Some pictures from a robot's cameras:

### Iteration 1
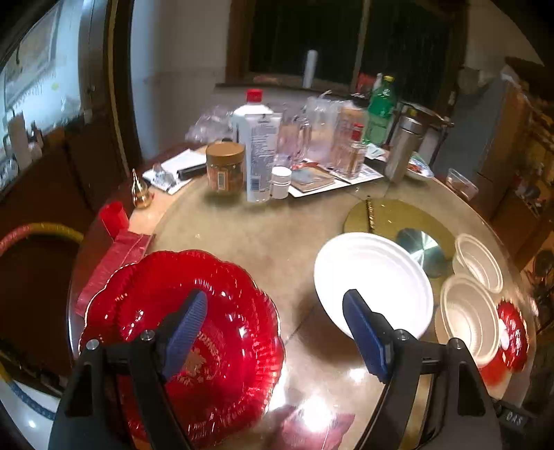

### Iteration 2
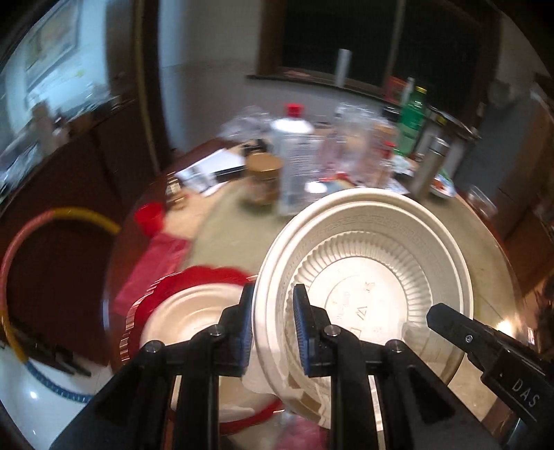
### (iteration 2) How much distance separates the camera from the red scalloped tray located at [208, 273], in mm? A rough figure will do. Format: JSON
{"answer_mm": 255}

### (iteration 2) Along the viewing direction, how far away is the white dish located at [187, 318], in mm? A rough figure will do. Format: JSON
{"answer_mm": 210}

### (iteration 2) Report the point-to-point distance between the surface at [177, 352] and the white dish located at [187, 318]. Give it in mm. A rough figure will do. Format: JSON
{"answer_mm": 160}

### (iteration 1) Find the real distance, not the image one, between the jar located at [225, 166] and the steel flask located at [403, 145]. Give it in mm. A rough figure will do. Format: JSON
{"answer_mm": 456}

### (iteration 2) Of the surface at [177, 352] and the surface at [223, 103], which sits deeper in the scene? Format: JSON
{"answer": "surface at [223, 103]"}

